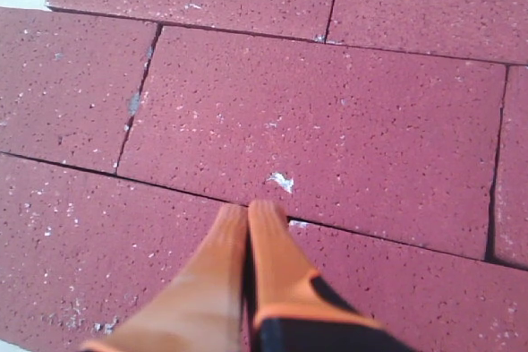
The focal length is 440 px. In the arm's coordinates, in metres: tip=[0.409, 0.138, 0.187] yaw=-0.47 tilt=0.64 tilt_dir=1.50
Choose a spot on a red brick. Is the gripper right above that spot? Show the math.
Red brick: pixel (383, 137)
Spot straight below the gripper: (318, 228)
Error right in the picture ≈ 0.041 m
Error up in the picture ≈ 0.056 m
Picture right, in the arm's axes = (cos(yaw), sin(yaw)) = (cos(-0.47), sin(-0.47)) = (0.892, -0.453)
Picture up, in the arm's axes = (-sin(yaw), cos(yaw)) = (0.453, 0.892)
Move = error right · picture right + error up · picture up = 0.041 · (0.892, -0.453) + 0.056 · (0.453, 0.892) = (0.062, 0.031) m
New position = tip + move = (0.409, 0.138) + (0.062, 0.031) = (0.471, 0.169) m
Length of the move = √(0.062² + 0.031²) = 0.069 m
Lined up (within 0.02 m)? 0.069 ≥ 0.02, so no
